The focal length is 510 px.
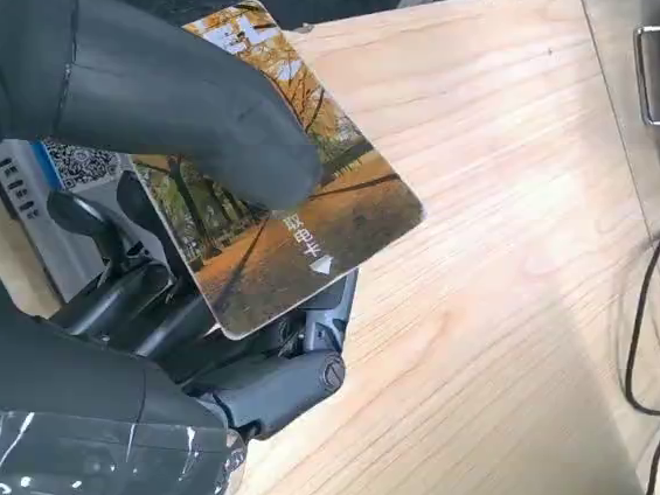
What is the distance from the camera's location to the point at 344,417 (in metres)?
0.249

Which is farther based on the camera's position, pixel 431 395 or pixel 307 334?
pixel 431 395

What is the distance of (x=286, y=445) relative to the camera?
9.02 inches

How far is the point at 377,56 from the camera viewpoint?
28.1cm

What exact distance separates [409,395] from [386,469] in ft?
0.134

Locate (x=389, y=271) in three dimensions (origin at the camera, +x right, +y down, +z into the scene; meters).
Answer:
(0.032, 0.013, 0.274)

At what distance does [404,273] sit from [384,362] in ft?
0.162

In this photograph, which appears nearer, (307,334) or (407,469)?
(307,334)

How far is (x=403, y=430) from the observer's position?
10.74 inches

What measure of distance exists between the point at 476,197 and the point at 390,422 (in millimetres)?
146

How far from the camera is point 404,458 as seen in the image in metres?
0.272

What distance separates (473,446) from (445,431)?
0.028 meters

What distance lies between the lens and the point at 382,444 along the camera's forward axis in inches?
10.36

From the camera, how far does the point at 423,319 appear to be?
0.940 ft

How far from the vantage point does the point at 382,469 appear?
262mm

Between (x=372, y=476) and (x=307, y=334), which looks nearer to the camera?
(x=307, y=334)

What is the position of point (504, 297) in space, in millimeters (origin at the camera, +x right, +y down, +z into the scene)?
(112, 32, 331)

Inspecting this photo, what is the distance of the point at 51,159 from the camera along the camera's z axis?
0.160m

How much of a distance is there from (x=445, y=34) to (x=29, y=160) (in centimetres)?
24.9

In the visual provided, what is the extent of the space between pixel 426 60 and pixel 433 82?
0.013 meters

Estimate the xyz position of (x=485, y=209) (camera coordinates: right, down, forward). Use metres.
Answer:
(0.098, -0.024, 0.325)
